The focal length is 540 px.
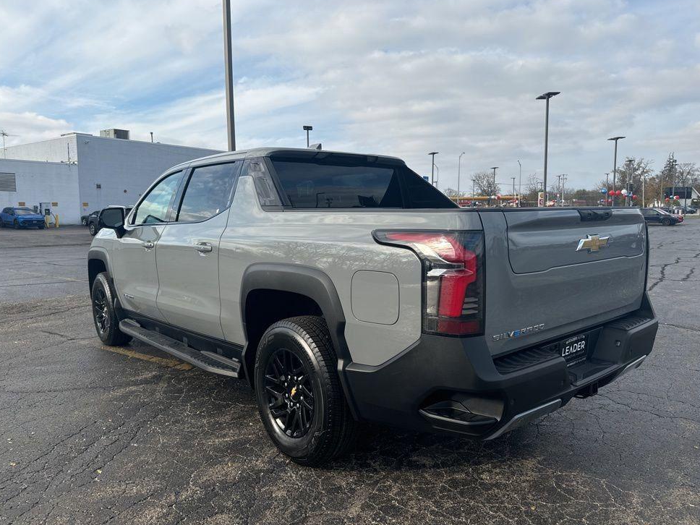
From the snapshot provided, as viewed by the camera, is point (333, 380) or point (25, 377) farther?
point (25, 377)

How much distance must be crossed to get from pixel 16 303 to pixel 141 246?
5.43 metres

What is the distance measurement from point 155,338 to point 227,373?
133 centimetres

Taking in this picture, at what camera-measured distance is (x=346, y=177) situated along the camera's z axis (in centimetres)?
435

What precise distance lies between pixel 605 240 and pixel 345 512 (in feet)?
6.95

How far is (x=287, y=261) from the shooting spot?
3.20m

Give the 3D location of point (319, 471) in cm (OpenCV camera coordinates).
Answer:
(-18, 122, 316)

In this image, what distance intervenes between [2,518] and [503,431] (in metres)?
2.51

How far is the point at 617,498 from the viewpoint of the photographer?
286cm

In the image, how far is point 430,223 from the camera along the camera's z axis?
2.52m

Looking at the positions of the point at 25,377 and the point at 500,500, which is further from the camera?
the point at 25,377

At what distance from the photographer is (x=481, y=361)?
245 cm

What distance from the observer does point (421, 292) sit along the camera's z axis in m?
2.48

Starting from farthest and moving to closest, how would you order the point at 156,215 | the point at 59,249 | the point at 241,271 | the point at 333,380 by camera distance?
the point at 59,249 → the point at 156,215 → the point at 241,271 → the point at 333,380

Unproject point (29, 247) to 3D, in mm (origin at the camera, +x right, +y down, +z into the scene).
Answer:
(-13590, -631, 23112)

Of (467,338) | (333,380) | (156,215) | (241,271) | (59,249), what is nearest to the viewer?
(467,338)

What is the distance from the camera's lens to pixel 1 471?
3210 mm

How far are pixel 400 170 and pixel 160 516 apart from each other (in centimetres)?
326

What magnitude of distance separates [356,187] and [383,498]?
7.89 ft

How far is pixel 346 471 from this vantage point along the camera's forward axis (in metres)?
3.16

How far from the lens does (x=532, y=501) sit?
284 centimetres

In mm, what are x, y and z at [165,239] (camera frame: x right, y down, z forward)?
(-1505, -187, 4451)
